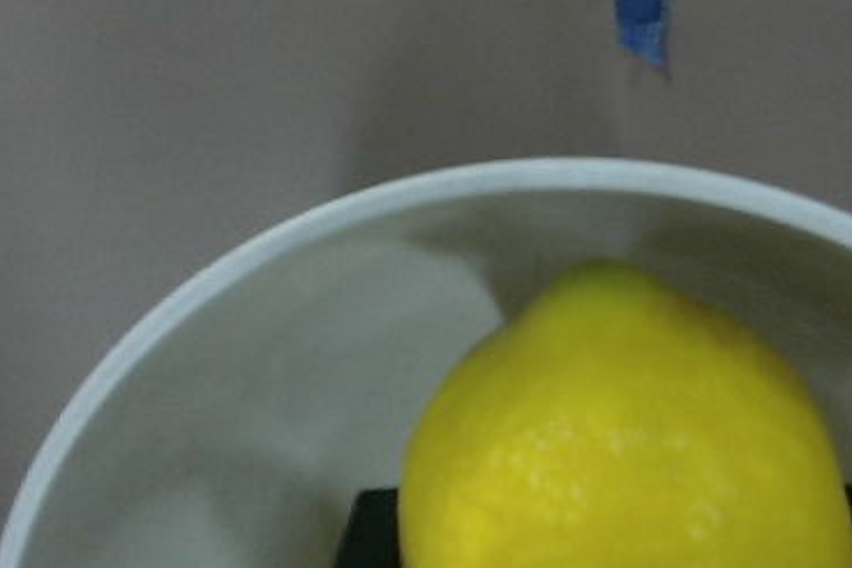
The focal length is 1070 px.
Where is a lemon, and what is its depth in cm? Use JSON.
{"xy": [626, 529], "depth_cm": 12.4}
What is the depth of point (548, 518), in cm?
12.6
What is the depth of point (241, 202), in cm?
19.9
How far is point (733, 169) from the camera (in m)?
0.187
